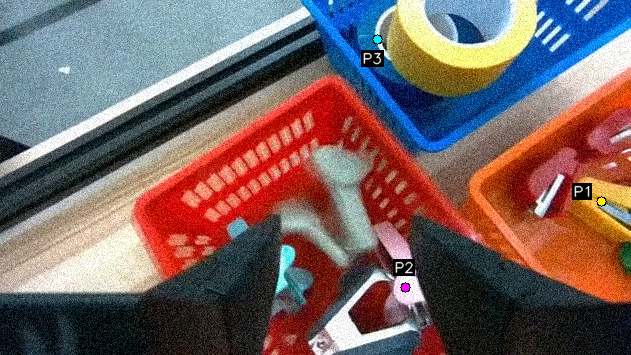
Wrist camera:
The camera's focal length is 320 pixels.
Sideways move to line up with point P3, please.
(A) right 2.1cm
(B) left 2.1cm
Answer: A
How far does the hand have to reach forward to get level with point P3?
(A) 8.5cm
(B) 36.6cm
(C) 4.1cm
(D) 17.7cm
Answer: A
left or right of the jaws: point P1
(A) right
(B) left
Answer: A
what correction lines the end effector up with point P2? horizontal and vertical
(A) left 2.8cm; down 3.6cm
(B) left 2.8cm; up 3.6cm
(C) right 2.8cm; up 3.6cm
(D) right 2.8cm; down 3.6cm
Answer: D
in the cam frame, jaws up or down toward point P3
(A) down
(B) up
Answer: B
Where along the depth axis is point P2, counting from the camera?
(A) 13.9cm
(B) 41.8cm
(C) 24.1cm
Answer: A
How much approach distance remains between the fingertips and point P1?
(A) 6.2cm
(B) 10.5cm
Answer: A
